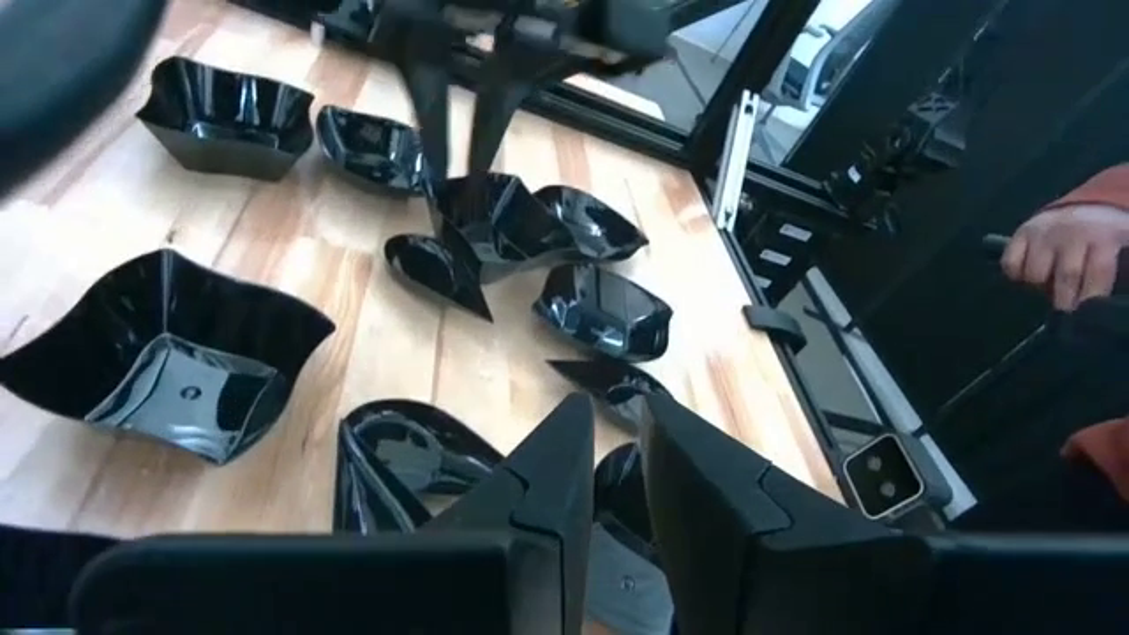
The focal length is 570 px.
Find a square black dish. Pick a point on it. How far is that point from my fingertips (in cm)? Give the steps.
Where the fingertips would meet: at (621, 423), depth ~ 11.0 cm
Square black dish: at (170, 360), depth ~ 25.4 cm
Ahead = object depth - fingertip depth = 25.4 - 11.0 = 14.4 cm
Right of the fingertips ~ -18.9 cm
Down from the fingertips ~ -0.2 cm
Straight-line distance = sqrt(ahead**2 + right**2 + down**2) = sqrt(14.4**2 + (-18.9)**2 + (-0.2)**2) = 23.8 cm
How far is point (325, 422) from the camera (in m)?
0.265
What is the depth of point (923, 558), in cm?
3.5
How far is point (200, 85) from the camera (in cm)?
36.9
